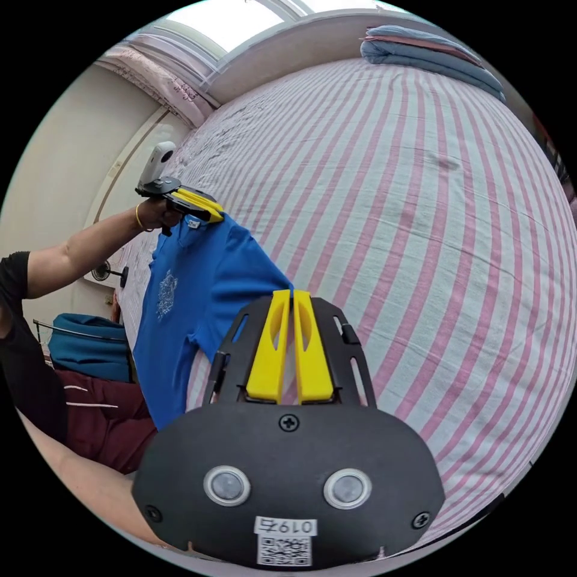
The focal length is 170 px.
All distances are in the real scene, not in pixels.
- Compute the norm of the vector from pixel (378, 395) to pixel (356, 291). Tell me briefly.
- Best guess: 12.4 centimeters.
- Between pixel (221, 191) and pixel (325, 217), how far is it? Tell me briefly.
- That's roughly 35.2 centimeters.
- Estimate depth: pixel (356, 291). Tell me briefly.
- It's 19.0 centimeters away.
